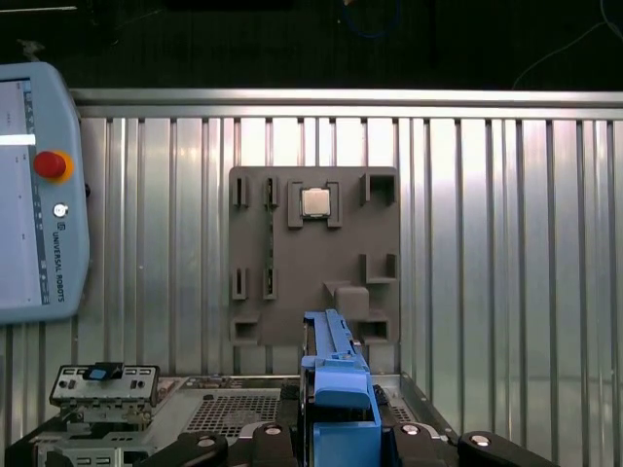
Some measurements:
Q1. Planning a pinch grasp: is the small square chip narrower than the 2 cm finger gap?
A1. no

